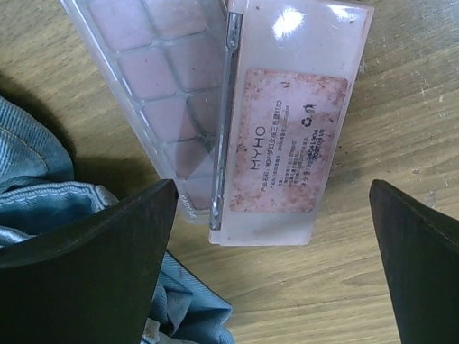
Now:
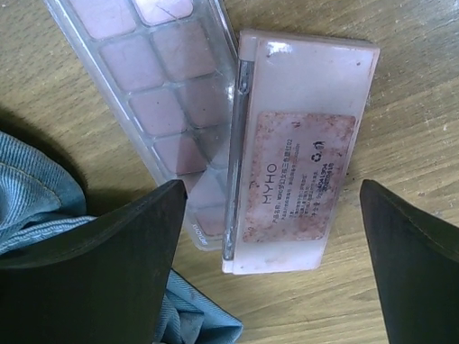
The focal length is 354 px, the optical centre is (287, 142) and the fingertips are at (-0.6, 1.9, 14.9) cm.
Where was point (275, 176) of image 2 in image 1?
[263, 140]
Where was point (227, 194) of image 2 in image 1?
[215, 160]
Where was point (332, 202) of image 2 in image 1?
[322, 172]
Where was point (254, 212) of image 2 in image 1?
[242, 179]
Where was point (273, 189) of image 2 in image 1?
[262, 154]
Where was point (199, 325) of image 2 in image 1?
[187, 305]
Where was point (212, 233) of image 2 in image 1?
[201, 207]
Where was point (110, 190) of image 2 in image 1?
[99, 159]
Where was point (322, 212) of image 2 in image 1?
[312, 183]
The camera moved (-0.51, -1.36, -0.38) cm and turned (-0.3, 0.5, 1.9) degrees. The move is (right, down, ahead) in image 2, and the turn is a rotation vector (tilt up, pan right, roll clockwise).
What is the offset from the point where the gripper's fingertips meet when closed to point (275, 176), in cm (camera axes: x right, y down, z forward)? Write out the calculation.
Match in image 1: (263, 140)
Lens distortion: small
Without the rotation = (263, 140) rotated by (0.3, -0.5, -1.9) degrees = (260, 139)
Disparity in y = 139 − 176 = -37 px
Pixels from centre = 139 − 142 = -3 px
Depth = (focal length × move down − pixels from centre × move ahead) / disparity = (354 × (-1.36) − (-3) × (-0.38)) / (-37) = (-481.44 − 1.14) / (-37) = -482.58 / (-37) = 13.0 cm
Right of the camera = (x − centre x) × depth / focal length = (275 − 287) × 13.0 / 354 = -0.4 cm
Down from the camera = (y − centre y) × depth / focal length = (176 − 142) × 13.0 / 354 = 1.2 cm
Offset = (right, down, depth) − fingertips = (-0.4, 1.2, 13.0) − (-0.6, 1.9, 14.9) = (0.2, -0.7, -1.9) cm
Between the fingers? no
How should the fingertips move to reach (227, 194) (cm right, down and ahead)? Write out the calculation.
Match in image 1: (215, 160)
Lens distortion: small
Without the rotation = (215, 160) rotated by (0.3, -0.5, -1.9) degrees = (212, 161)
Disparity in y = 161 − 194 = -33 px
Pixels from centre = 161 − 142 = 19 px
Depth = (focal length × move down − pixels from centre × move ahead) / disparity = (354 × (-1.36) − 19 × (-0.38)) / (-33) = (-481.44 − (-7.22)) / (-33) = -474.22 / (-33) = 14.4 cm
Right of the camera = (x − centre x) × depth / focal length = (227 − 287) × 14.4 / 354 = -2.4 cm
Down from the camera = (y − centre y) × depth / focal length = (194 − 142) × 14.4 / 354 = 2.1 cm
Offset = (right, down, depth) − fingertips = (-2.4, 2.1, 14.4) − (-0.6, 1.9, 14.9) = (-1.8, 0.2, -0.5) cm
Between the fingers? yes
